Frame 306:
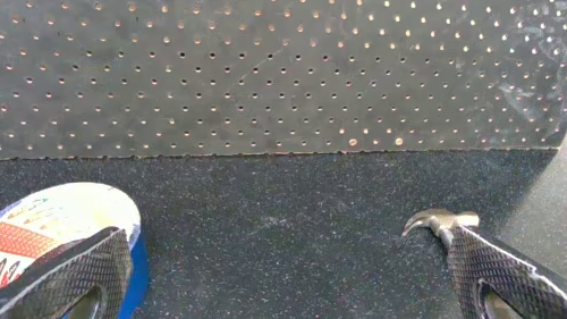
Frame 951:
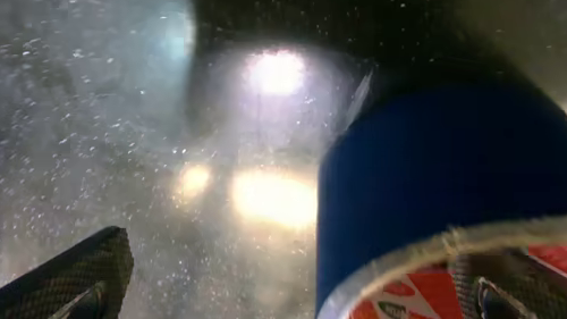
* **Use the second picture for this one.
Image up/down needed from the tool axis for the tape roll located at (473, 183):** up
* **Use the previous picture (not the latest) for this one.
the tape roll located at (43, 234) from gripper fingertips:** 23 cm
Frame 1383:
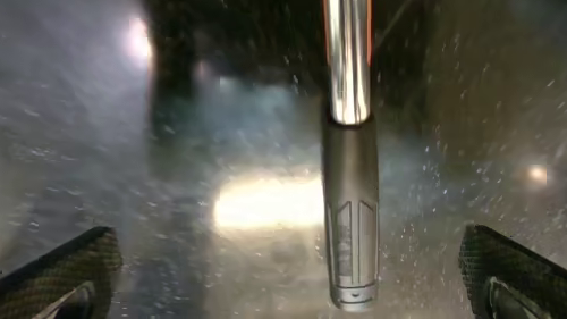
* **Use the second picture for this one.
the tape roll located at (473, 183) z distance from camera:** 7 cm
